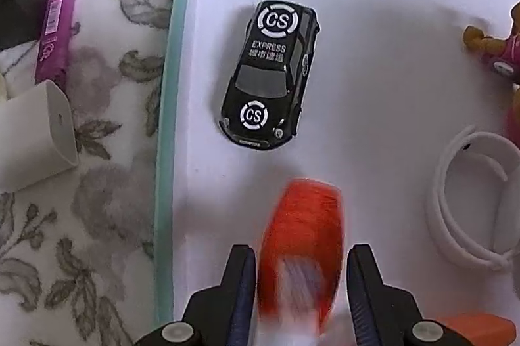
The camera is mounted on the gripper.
| more remote of the white charger at (30, 139) and the purple tube at (52, 59) | the purple tube |
| the black toy car at (267, 83) depth from viewpoint | 6 inches |
